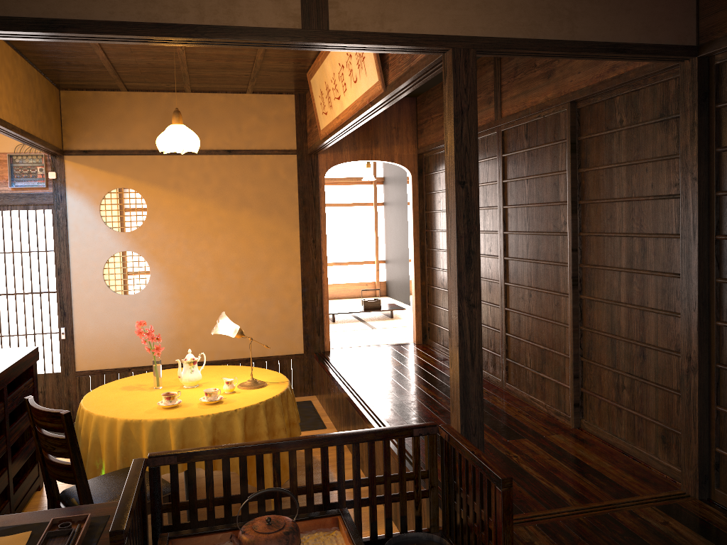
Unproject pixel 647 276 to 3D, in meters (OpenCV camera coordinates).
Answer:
(1.48, 0.12, 3.27)

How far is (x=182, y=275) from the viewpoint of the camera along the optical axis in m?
6.06

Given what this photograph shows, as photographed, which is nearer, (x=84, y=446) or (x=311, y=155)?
(x=84, y=446)

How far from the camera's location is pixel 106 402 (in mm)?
3864

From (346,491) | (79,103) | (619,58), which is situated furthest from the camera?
(79,103)

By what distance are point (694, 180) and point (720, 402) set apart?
1.00 metres

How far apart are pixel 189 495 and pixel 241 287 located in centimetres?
396

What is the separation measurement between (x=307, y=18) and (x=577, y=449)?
2.71 metres

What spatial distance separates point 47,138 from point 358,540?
4.57 m

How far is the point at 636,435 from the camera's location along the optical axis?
3.41 meters

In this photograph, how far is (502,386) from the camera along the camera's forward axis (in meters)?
4.85

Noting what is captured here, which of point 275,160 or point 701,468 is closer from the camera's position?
point 701,468

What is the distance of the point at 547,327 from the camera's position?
419 cm

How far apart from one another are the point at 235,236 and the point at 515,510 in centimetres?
407

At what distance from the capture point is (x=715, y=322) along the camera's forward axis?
2.81 metres

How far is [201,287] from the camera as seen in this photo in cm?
610

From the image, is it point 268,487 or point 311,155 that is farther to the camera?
point 311,155

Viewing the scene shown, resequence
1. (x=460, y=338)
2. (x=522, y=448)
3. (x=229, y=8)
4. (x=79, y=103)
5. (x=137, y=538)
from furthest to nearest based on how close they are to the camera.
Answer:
(x=79, y=103) → (x=522, y=448) → (x=460, y=338) → (x=229, y=8) → (x=137, y=538)

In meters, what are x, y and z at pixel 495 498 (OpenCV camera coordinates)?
(0.43, 0.80, 2.06)

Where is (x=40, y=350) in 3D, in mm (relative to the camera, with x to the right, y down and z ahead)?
(-3800, 1138, 7411)

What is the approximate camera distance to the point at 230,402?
3799 millimetres

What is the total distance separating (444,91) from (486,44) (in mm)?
249

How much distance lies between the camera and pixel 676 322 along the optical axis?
3080 millimetres
